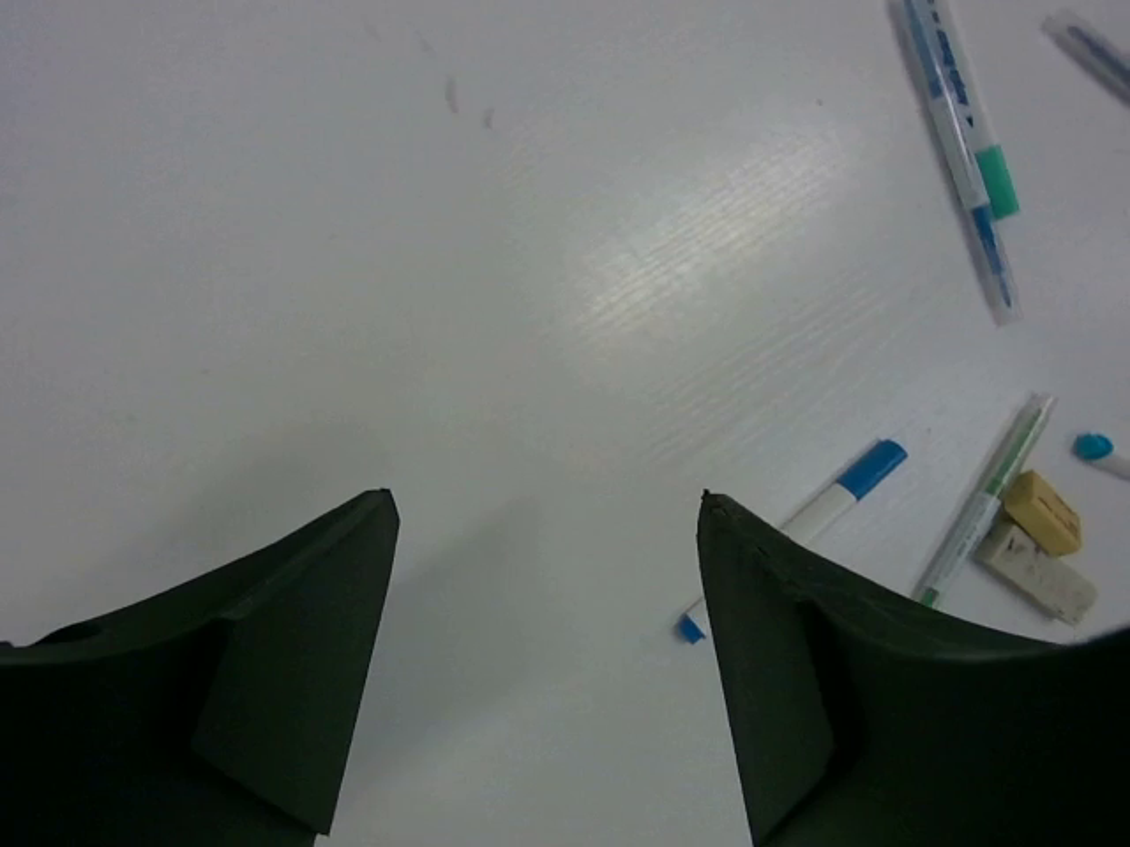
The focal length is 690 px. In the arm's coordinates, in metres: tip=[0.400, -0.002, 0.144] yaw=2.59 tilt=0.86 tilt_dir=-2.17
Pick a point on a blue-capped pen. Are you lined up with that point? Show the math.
Blue-capped pen: at (943, 110)
Where the gripper would land if lowered straight down: (534, 465)
Gap right in the image ≈ 0.173 m
Gap up in the image ≈ 0.148 m
Image right, in the arm's axes = (cos(yaw), sin(yaw)) = (cos(2.59), sin(2.59)) = (-0.852, 0.524)
Image up, in the arm's axes = (-sin(yaw), cos(yaw)) = (-0.524, -0.852)
Move = gap right * image right + gap up * image up = 0.173 * (-0.852, 0.524) + 0.148 * (-0.524, -0.852) = (-0.225, -0.035) m
New position = tip + move = (0.400, -0.002) + (-0.225, -0.035) = (0.175, -0.037) m
Length of the move = sqrt((-0.225)^2 + (-0.035)^2) = 0.228 m
Lined up (within 0.02 m)? 0.228 >= 0.02, so no
